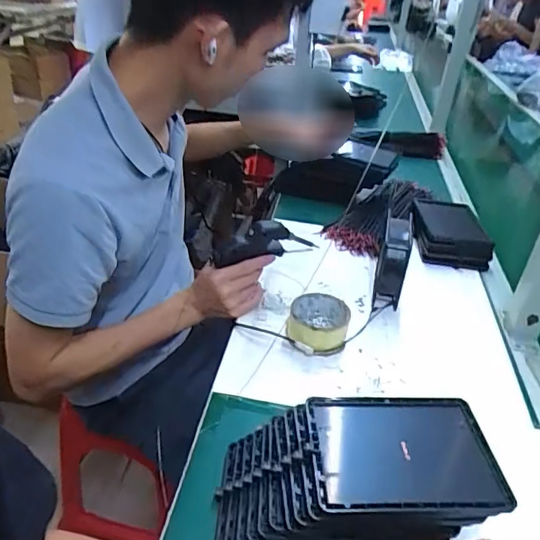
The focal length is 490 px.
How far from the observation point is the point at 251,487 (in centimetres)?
45.9

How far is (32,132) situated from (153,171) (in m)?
0.159

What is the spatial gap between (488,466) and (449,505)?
0.061 m

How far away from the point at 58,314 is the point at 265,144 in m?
0.944

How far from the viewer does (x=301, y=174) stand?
1.102 meters

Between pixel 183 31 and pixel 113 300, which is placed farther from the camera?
pixel 113 300

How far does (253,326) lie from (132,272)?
219mm

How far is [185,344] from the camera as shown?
2.810 feet

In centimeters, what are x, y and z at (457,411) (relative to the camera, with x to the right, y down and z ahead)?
(18.4, 13.8, 47.7)

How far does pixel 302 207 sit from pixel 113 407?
2.004ft

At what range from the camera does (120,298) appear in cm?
80.9

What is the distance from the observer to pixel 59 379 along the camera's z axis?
662mm

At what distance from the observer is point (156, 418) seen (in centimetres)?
82.3

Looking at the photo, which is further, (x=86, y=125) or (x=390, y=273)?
(x=390, y=273)

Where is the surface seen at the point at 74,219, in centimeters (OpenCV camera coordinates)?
(-23.1, -5.9, 57.3)

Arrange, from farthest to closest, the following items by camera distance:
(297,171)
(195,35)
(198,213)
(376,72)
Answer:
(376,72)
(198,213)
(297,171)
(195,35)

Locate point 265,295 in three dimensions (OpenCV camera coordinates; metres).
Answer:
(-0.008, 0.041, 0.786)

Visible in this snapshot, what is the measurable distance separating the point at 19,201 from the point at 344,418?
44.4cm

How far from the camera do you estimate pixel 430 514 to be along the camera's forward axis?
0.391 m

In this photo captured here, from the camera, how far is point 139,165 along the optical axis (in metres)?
0.664

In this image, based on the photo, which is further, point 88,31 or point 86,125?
point 88,31

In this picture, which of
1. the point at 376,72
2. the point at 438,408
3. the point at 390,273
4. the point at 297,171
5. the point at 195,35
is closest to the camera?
the point at 438,408

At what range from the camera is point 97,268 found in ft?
2.061
